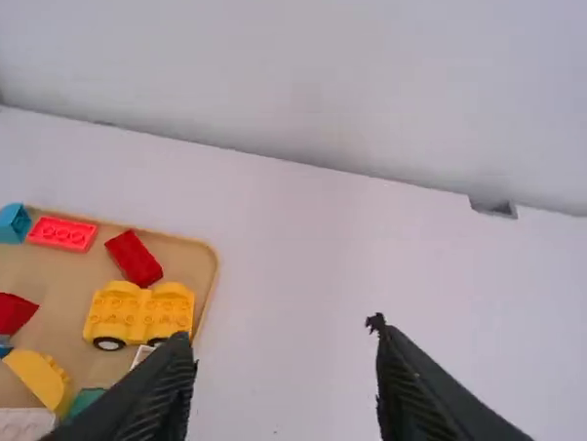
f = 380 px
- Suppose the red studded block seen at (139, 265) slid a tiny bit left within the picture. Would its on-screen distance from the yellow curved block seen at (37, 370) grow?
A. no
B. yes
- A. no
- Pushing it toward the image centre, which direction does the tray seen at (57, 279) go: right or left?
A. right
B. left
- A. right
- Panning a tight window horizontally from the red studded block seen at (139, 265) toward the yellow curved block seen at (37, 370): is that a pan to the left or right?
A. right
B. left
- B. left
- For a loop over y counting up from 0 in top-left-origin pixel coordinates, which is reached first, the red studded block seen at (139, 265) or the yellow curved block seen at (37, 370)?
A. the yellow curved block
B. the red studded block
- B. the red studded block
